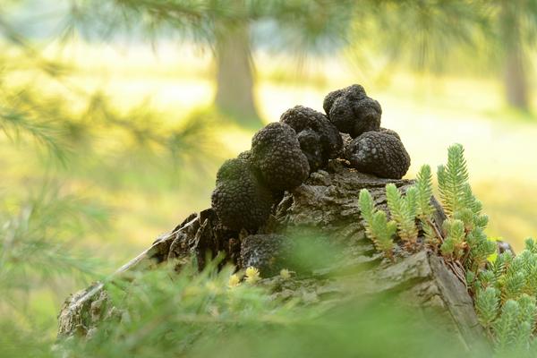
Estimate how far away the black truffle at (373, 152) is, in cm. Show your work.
Endpoints: (344, 156), (410, 156)
True span ≈ 4.5 cm
Apparent span = 410 - 344 = 66 px
Focal length ≈ 1900 px
Distance = focal length * true span / apparent span = 1900 * 4.5 / 66 = 129.5 cm
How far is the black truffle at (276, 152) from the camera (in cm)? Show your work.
Endpoints: (265, 126), (293, 189)
True span ≈ 4.6 cm
Apparent span = sqrt((293 - 265)^2 + (189 - 126)^2) = 69 px
Distance = focal length * true span / apparent span = 1900 * 4.6 / 69 = 126.7 cm
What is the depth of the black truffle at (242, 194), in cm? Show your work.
Endpoints: (238, 157), (238, 231)
True span ≈ 4.9 cm
Apparent span = 231 - 157 = 74 px
Distance = focal length * true span / apparent span = 1900 * 4.9 / 74 = 125.8 cm
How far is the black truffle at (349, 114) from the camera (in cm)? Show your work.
Endpoints: (328, 119), (378, 102)
True span ≈ 3.7 cm
Apparent span = sqrt((378 - 328)^2 + (119 - 102)^2) = 53 px
Distance = focal length * true span / apparent span = 1900 * 3.7 / 53 = 132.6 cm
